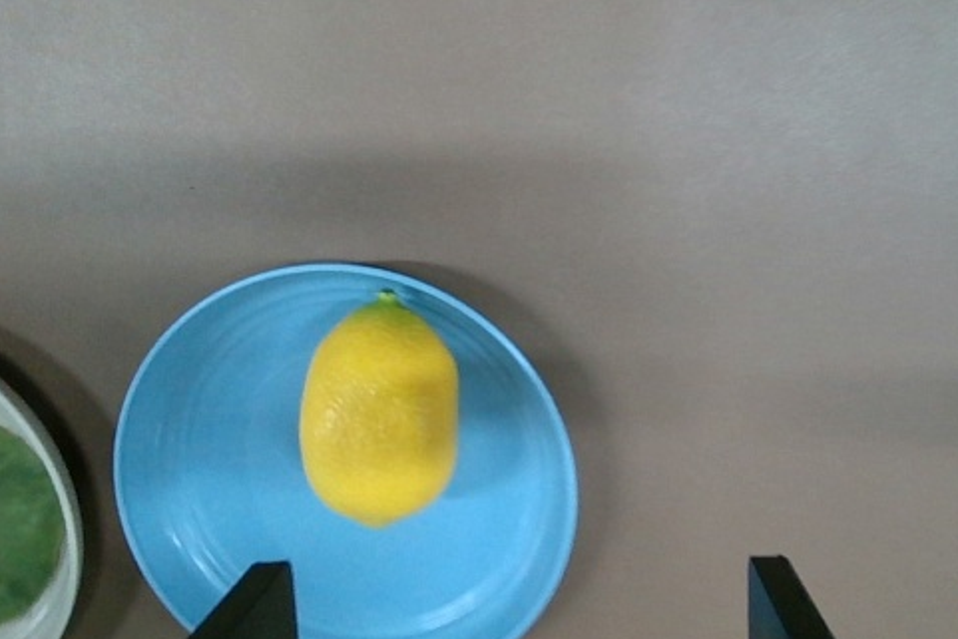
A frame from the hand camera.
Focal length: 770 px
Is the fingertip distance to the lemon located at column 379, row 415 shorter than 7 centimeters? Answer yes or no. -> no
